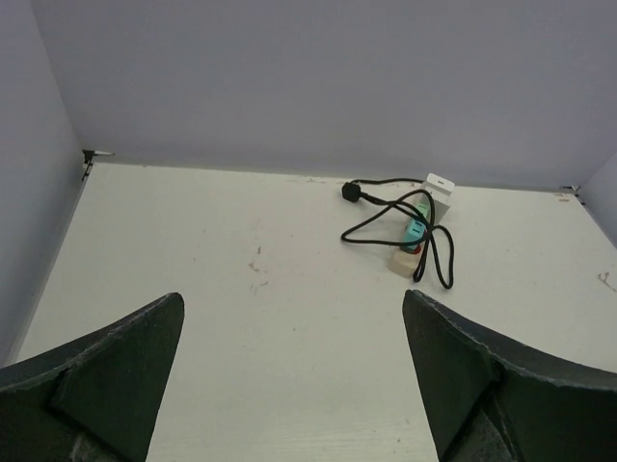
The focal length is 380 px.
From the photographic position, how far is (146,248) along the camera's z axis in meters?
0.605

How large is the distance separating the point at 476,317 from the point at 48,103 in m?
0.791

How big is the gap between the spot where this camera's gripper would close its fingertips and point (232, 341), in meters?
0.420

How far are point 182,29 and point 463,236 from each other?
0.631 metres

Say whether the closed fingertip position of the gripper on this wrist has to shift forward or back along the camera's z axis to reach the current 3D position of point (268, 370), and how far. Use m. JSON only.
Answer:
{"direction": "forward", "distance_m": 0.368}

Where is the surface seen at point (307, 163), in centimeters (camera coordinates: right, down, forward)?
(-1.7, -15.4, 81.4)

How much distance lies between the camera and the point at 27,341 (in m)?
0.481

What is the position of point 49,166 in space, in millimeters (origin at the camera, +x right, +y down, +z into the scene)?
(-436, -112, 611)

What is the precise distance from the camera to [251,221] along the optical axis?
2.235ft

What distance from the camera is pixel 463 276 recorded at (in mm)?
691

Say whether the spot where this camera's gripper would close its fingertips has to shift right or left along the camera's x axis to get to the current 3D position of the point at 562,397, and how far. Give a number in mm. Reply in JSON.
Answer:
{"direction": "right", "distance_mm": 47}

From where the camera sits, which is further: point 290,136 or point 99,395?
point 290,136

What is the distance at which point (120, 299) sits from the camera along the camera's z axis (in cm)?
54.1

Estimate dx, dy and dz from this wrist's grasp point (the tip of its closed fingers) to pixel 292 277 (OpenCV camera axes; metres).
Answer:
(-0.028, 0.047, 0.472)

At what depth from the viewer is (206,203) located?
0.689 m

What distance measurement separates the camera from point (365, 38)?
62.6 centimetres

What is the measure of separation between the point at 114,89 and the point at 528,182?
938 mm

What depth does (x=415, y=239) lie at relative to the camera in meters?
0.638

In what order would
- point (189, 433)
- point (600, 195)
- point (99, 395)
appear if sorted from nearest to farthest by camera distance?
point (99, 395)
point (189, 433)
point (600, 195)

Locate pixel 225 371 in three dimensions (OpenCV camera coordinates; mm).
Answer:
(-121, 185, 504)

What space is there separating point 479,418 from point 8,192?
2.051ft

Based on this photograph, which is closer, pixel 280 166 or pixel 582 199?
pixel 280 166

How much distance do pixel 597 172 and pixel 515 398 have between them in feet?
3.639

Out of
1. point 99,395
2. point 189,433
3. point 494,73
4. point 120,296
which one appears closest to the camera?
point 99,395

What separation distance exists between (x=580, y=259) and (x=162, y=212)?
2.763 feet

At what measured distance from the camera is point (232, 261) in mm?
620

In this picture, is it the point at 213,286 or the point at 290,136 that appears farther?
the point at 290,136
